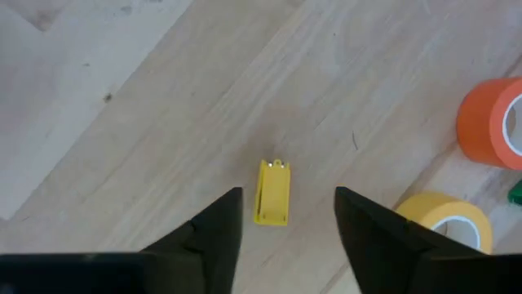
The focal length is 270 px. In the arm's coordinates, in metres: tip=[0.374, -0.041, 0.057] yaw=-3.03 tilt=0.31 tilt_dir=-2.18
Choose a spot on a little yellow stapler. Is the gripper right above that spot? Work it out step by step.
Little yellow stapler: pixel (273, 193)
Where the gripper would land: (265, 174)
Offset right in the image ≈ 0.005 m
Offset up in the image ≈ -0.011 m
Image right, in the arm's axes = (cos(yaw), sin(yaw)) = (cos(-3.03), sin(-3.03)) = (-0.994, -0.111)
Image up, in the arm's axes = (-sin(yaw), cos(yaw)) = (0.111, -0.994)
Move = offset right * image right + offset up * image up = 0.005 * (-0.994, -0.111) + (-0.011) * (0.111, -0.994) = (-0.006, 0.010) m
New position = tip + move = (0.374, -0.041) + (-0.006, 0.010) = (0.368, -0.031) m
Length of the move = sqrt((-0.006)^2 + 0.010^2) = 0.012 m
Lined up (within 0.02 m)? 0.012 < 0.02, so yes
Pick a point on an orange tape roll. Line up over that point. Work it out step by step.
Orange tape roll: pixel (489, 122)
Where the gripper would land: (265, 174)
Offset right in the image ≈ 0.140 m
Offset up in the image ≈ 0.029 m
Image right, in the arm's axes = (cos(yaw), sin(yaw)) = (cos(-3.03), sin(-3.03)) = (-0.994, -0.111)
Image up, in the arm's axes = (-sin(yaw), cos(yaw)) = (0.111, -0.994)
Move = offset right * image right + offset up * image up = 0.140 * (-0.994, -0.111) + 0.029 * (0.111, -0.994) = (-0.136, -0.044) m
New position = tip + move = (0.374, -0.041) + (-0.136, -0.044) = (0.238, -0.085) m
Length of the move = sqrt((-0.136)^2 + (-0.044)^2) = 0.143 m
Lined up already (within 0.02 m)? 0.143 >= 0.02, so no
